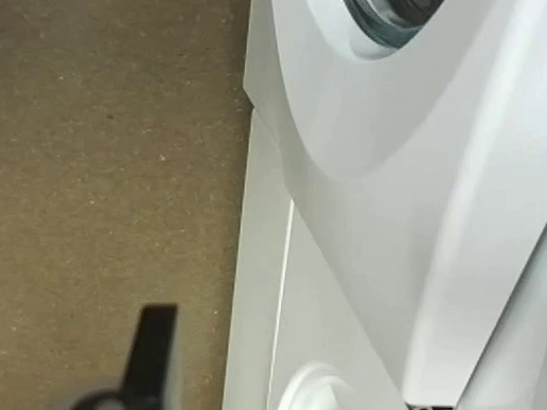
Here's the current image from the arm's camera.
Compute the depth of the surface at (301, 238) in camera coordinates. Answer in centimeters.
about 66.3 centimeters
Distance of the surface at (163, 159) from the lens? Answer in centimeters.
about 94.1 centimeters
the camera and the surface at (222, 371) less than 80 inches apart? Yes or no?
yes
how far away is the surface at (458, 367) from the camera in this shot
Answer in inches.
about 10.6 inches
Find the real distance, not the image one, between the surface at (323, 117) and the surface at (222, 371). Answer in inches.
about 28.8 inches
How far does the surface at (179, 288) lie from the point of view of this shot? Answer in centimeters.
about 100.0 centimeters
